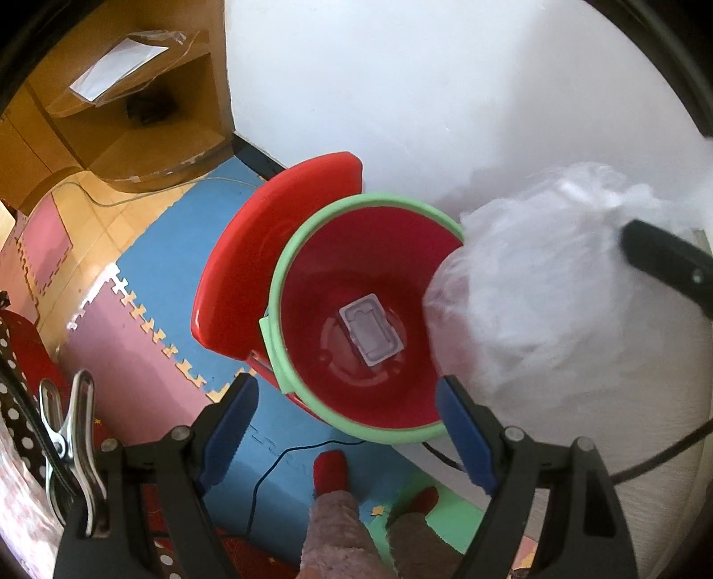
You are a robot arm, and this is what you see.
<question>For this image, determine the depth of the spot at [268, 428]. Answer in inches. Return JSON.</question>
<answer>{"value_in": 25.6}</answer>
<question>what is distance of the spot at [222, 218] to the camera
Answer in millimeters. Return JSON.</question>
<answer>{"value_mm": 728}</answer>
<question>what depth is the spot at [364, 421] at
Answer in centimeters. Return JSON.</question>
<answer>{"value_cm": 23.7}</answer>
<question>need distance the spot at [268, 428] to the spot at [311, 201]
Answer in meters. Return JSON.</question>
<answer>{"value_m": 0.595}</answer>
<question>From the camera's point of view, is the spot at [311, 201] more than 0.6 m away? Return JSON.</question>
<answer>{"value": false}</answer>
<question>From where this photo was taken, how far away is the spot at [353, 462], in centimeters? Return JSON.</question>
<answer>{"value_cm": 68.3}</answer>
